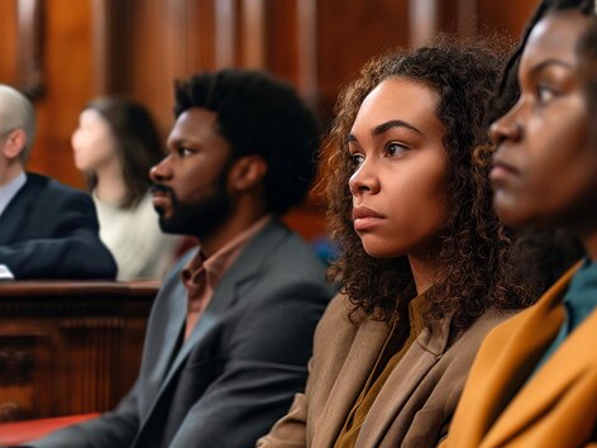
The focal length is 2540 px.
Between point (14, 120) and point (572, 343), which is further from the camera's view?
point (14, 120)

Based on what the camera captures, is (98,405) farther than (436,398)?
Yes

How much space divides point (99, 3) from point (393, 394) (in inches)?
349

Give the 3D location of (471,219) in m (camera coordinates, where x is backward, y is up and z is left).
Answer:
(-4.27, 0.01, -0.29)

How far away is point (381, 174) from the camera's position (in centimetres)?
420

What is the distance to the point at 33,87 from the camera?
1226 cm

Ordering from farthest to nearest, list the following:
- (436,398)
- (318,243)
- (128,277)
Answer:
1. (318,243)
2. (128,277)
3. (436,398)

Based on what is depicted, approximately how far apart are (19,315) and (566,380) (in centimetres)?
460

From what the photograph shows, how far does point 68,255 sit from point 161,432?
133cm

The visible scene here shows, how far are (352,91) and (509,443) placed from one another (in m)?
2.20

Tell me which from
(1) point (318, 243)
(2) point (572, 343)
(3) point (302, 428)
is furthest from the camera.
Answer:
(1) point (318, 243)

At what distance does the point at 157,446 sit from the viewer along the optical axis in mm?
6106

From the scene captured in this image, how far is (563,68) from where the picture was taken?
8.85 ft

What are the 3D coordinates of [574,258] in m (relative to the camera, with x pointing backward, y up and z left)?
(-3.17, -0.04, -0.34)

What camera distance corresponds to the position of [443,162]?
4277 millimetres

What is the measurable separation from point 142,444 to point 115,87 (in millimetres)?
6916

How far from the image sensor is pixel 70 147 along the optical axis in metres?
12.2

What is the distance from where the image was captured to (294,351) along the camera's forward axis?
19.0 ft

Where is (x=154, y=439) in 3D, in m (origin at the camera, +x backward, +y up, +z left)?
(-6.10, -0.52, 0.34)

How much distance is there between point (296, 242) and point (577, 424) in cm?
375

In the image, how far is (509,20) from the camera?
1176cm

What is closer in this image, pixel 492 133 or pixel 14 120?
pixel 492 133

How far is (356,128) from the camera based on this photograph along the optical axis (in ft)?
14.2
